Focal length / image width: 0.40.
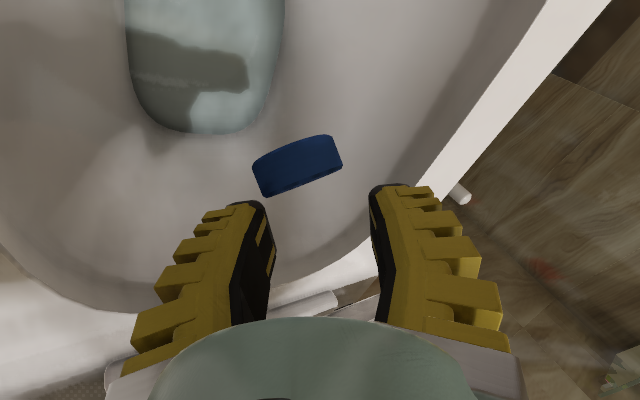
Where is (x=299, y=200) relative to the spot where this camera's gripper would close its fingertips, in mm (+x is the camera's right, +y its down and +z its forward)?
(-22, -15, 180)

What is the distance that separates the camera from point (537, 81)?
200mm

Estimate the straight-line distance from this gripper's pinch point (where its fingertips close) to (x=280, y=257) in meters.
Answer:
0.16

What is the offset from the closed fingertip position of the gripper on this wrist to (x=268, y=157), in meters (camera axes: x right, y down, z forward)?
(-0.022, -0.034, 0.001)

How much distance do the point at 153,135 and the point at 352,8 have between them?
0.23 metres

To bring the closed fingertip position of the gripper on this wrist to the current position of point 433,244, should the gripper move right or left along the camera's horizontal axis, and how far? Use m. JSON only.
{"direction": "right", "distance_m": 0.033}

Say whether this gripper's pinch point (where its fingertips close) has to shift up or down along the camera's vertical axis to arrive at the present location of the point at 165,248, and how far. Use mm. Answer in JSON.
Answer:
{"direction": "down", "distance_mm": 24}

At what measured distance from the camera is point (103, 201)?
7.55 inches

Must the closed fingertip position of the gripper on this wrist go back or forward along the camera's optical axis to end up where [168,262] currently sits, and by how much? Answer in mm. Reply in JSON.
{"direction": "forward", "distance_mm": 95}

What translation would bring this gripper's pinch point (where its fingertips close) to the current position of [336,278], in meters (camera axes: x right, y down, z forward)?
(0.018, 0.069, 0.172)

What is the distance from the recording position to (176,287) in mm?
80

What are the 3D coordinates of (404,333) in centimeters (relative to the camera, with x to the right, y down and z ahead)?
(1.4, 2.2, 4.5)

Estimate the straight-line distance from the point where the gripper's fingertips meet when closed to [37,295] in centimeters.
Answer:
13.1

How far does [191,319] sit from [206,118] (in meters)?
0.29

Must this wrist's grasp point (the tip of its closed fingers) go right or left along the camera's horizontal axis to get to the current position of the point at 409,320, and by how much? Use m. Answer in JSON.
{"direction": "right", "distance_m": 0.020}

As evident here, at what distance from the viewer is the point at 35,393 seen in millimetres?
174

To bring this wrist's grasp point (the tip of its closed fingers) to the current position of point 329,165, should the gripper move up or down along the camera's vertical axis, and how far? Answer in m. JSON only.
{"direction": "up", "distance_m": 0.031}

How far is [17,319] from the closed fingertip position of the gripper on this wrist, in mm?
147

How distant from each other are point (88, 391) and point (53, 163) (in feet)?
0.58

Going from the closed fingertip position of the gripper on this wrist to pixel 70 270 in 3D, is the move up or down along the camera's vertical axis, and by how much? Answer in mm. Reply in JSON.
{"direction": "down", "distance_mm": 24}
